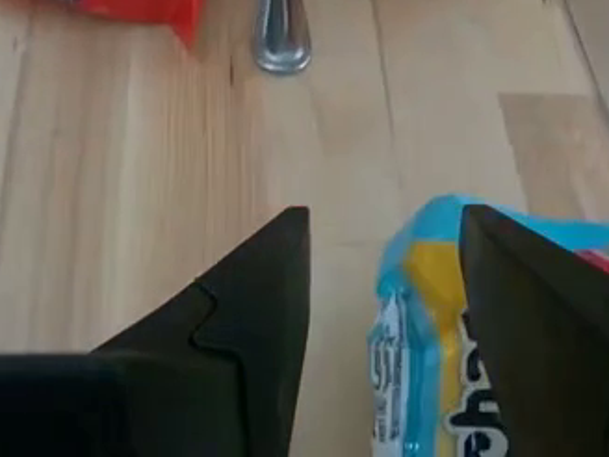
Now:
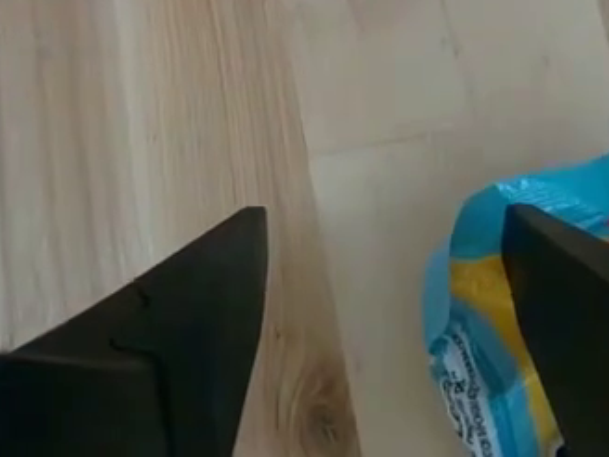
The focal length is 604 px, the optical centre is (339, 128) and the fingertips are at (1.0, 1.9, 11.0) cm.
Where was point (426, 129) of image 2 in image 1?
[368, 239]
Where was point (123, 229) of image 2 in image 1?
[99, 286]
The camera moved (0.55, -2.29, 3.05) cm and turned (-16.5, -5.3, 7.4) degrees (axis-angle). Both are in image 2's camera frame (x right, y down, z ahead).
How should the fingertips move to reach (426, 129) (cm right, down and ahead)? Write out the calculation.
In image 1: (368, 239)
Lens distortion: small
With the camera's turn undone = (368, 239) rotated by (16.5, 5.3, -7.4) degrees = (427, 56)
Parallax in y = 56 - 129 = -73 px
Pixels from centre = 56 - 128 = -72 px
Depth = (focal length * move down - pixels from centre * move ahead) / parallax = (604 * (-2.29) - (-72) * 3.05) / (-73) = (-1383.16 - (-219.6)) / (-73) = -1163.56 / (-73) = 15.9 cm
Right of the camera = (x - centre x) * depth / focal length = (426 - 339) * 15.9 / 604 = 2.3 cm
Down from the camera = (y - centre y) * depth / focal length = (129 - 128) * 15.9 / 604 = 0.0 cm
Offset = (right, down, depth) - fingertips = (2.3, 0.0, 15.9) - (1.0, 1.9, 11.0) = (1.3, -1.9, 4.9) cm
Between the fingers? no
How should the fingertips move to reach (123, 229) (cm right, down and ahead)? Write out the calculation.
In image 1: (99, 286)
Lens distortion: small
With the camera's turn undone = (99, 286) rotated by (16.5, 5.3, -7.4) degrees = (179, 131)
Parallax in y = 131 - 229 = -98 px
Pixels from centre = 131 - 128 = 3 px
Depth = (focal length * move down - pixels from centre * move ahead) / parallax = (604 * (-2.29) - 3 * 3.05) / (-98) = (-1383.16 - 9.15) / (-98) = -1392.31 / (-98) = 14.2 cm
Right of the camera = (x - centre x) * depth / focal length = (123 - 339) * 14.2 / 604 = -5.1 cm
Down from the camera = (y - centre y) * depth / focal length = (229 - 128) * 14.2 / 604 = 2.4 cm
Offset = (right, down, depth) - fingertips = (-5.1, 2.4, 14.2) - (1.0, 1.9, 11.0) = (-6.1, 0.5, 3.2) cm
Between the fingers? no
